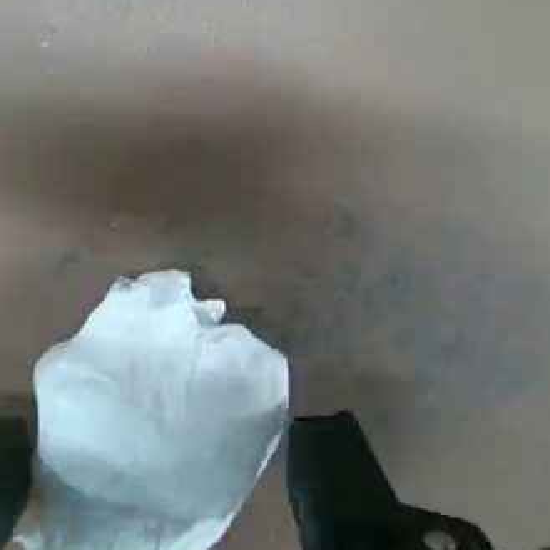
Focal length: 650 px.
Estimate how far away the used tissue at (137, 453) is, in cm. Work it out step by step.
Physical size ≈ 5.2 cm
Edges: (34, 373), (230, 525)
Size in the image = √((230 - 34)² + (525 - 373)²) = 248 px
Depth = focal length × physical size / size in the image = 650 × 5.2 / 248 = 13.6 cm
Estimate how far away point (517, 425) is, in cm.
16.7
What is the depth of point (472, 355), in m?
0.162
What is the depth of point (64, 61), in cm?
14.4
